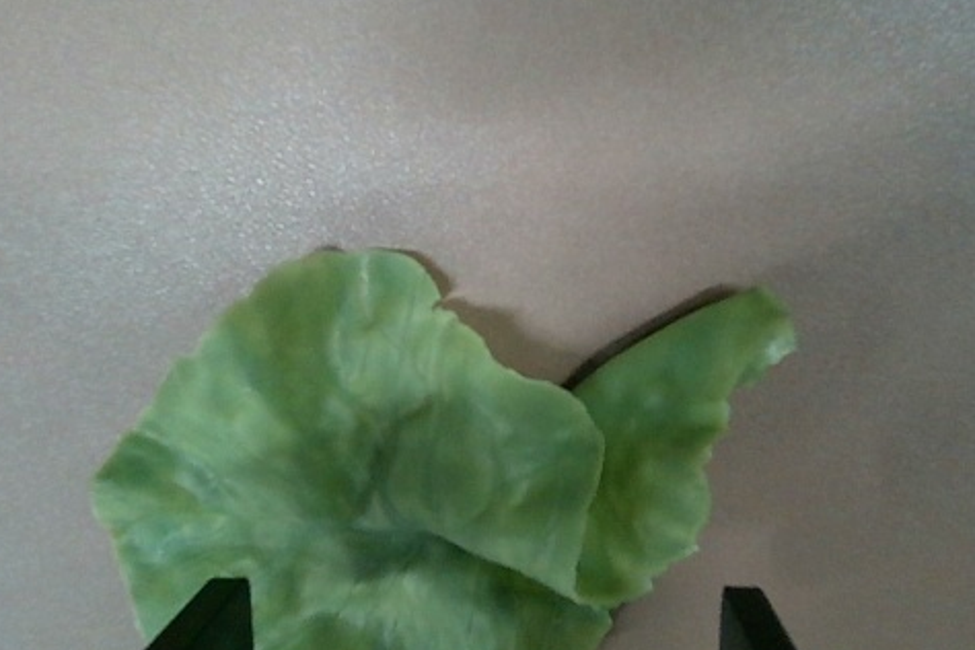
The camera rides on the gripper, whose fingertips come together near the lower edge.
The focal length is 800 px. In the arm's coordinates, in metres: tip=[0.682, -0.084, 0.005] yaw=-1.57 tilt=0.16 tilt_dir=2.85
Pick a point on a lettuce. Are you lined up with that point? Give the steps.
Lettuce: at (437, 519)
Where the gripper would land: (487, 622)
Error right in the image ≈ -0.009 m
Error up in the image ≈ 0.025 m
Image right, in the arm's axes = (cos(yaw), sin(yaw)) = (cos(-1.57), sin(-1.57)) = (0.001, -1.000)
Image up, in the arm's axes = (-sin(yaw), cos(yaw)) = (1.000, 0.001)
Move = error right × image right + error up × image up = -0.009 × (0.001, -1.000) + 0.025 × (1.000, 0.001) = (0.025, 0.009) m
Target = tip + move = (0.682, -0.084) + (0.025, 0.009) = (0.707, -0.075) m
Length of the move = √(0.025² + 0.009²) = 0.027 m
Lined up (within 0.02 m)? 0.027 ≥ 0.02, so no
